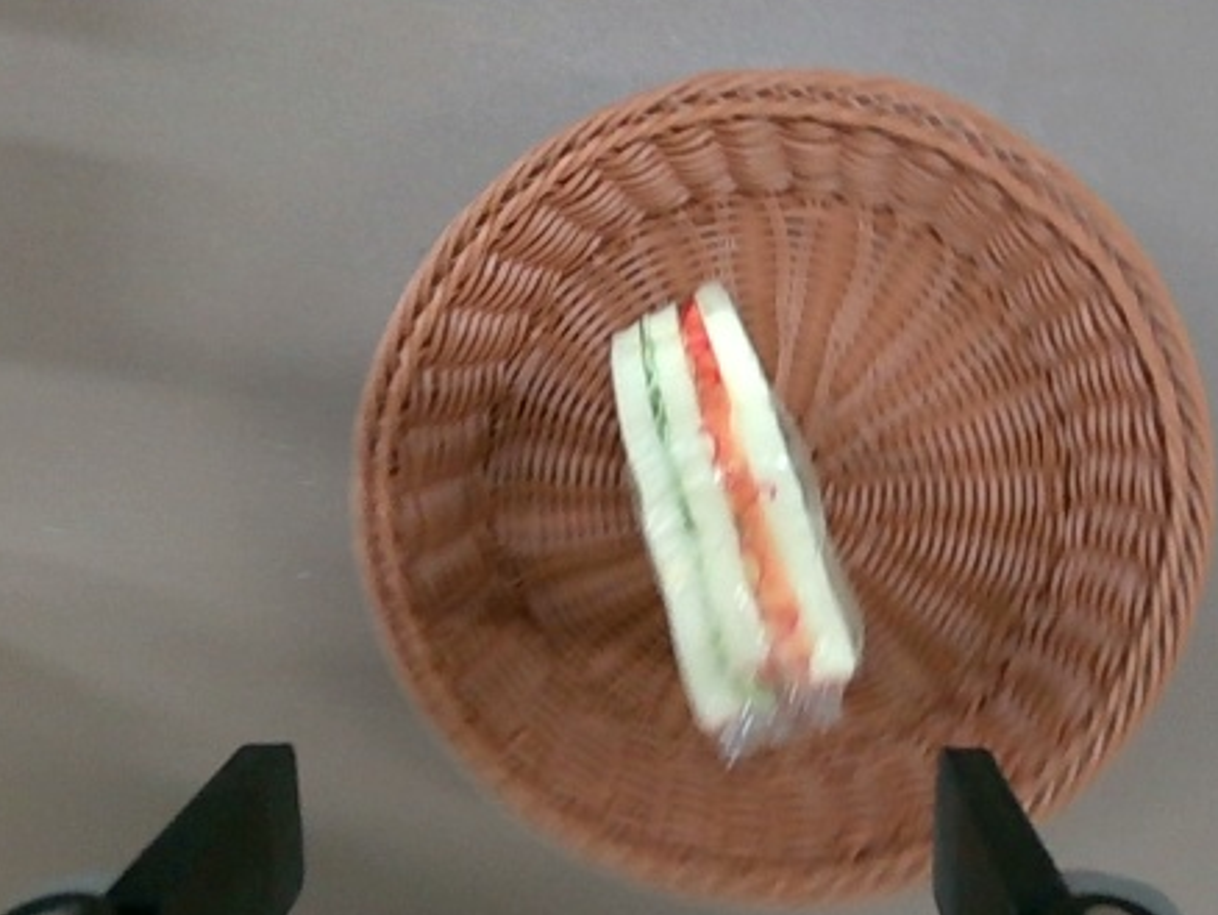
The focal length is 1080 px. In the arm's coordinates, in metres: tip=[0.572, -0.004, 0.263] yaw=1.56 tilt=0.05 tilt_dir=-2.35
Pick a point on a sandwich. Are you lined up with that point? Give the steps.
Sandwich: at (732, 524)
Spot straight below the gripper: (684, 517)
Offset right in the image ≈ 0.015 m
Offset up in the image ≈ -0.001 m
Image right, in the arm's axes = (cos(yaw), sin(yaw)) = (cos(1.56), sin(1.56)) = (0.011, 1.000)
Image up, in the arm's axes = (-sin(yaw), cos(yaw)) = (-1.000, 0.011)
Move = offset right × image right + offset up × image up = 0.015 × (0.011, 1.000) + (-0.001) × (-1.000, 0.011) = (0.001, 0.015) m
New position = tip + move = (0.572, -0.004) + (0.001, 0.015) = (0.573, 0.011) m
Length of the move = √(0.001² + 0.015²) = 0.015 m
Lined up (within 0.02 m)? 0.015 < 0.02, so yes
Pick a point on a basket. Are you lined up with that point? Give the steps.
Basket: at (1033, 332)
Spot straight below the gripper: (684, 517)
Offset right in the image ≈ 0.125 m
Offset up in the image ≈ 0.052 m
Image right, in the arm's axes = (cos(yaw), sin(yaw)) = (cos(1.56), sin(1.56)) = (0.011, 1.000)
Image up, in the arm's axes = (-sin(yaw), cos(yaw)) = (-1.000, 0.011)
Move = offset right × image right + offset up × image up = 0.125 × (0.011, 1.000) + 0.052 × (-1.000, 0.011) = (-0.051, 0.126) m
New position = tip + move = (0.572, -0.004) + (-0.051, 0.126) = (0.521, 0.122) m
Length of the move = √((-0.051)² + 0.126²) = 0.136 m
Lined up (within 0.02 m)? 0.136 ≥ 0.02, so no
